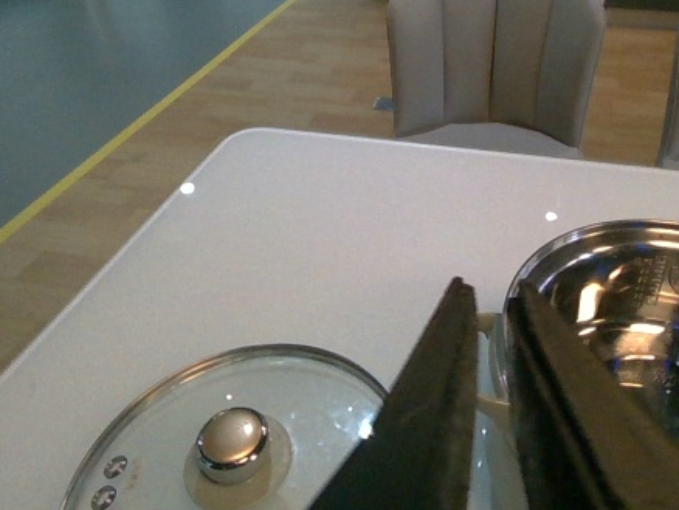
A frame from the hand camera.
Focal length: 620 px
1. I'd like to know the width of the shiny beige knob. (in mm) Reply in plain English.
The shiny beige knob: about 44 mm.
2. From the camera, how far is the shiny beige knob in mm? Reply in plain English.
385 mm from the camera.
